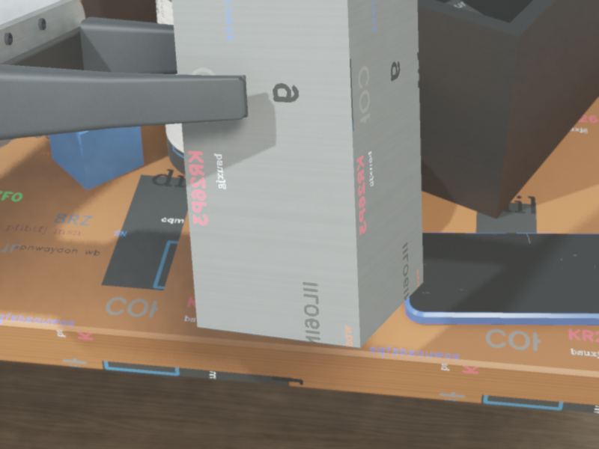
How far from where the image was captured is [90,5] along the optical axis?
83.2 centimetres

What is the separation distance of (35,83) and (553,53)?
35.4 cm

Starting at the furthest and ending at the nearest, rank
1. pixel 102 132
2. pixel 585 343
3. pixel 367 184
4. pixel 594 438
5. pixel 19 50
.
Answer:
pixel 594 438
pixel 102 132
pixel 585 343
pixel 19 50
pixel 367 184

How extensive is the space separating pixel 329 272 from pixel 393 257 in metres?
0.040

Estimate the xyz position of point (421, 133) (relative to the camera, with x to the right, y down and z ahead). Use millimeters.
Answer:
(69, -52, 736)

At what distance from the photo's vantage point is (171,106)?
0.462 m

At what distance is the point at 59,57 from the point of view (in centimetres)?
54.1

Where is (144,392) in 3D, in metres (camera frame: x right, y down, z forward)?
(-0.180, 0.196, 1.511)

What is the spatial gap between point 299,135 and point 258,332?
0.271 ft

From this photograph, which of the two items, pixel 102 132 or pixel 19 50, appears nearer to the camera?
pixel 19 50

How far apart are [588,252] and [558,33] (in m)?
0.123

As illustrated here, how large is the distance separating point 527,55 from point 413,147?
18.8 cm

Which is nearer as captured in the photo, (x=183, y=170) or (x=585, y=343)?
(x=585, y=343)

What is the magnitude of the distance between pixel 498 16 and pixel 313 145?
46.2cm

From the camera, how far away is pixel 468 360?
65.2 centimetres

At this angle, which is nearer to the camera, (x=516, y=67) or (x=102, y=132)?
(x=516, y=67)

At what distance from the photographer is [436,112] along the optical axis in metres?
0.722

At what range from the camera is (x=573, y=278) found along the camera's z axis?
68.8cm

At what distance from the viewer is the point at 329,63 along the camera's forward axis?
1.497ft

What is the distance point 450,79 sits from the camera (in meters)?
0.704

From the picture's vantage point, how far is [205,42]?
1.555 ft

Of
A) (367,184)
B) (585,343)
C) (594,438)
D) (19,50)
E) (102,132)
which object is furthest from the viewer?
(594,438)

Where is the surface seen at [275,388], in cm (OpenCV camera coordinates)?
(-2.8, 19.2, 151.6)
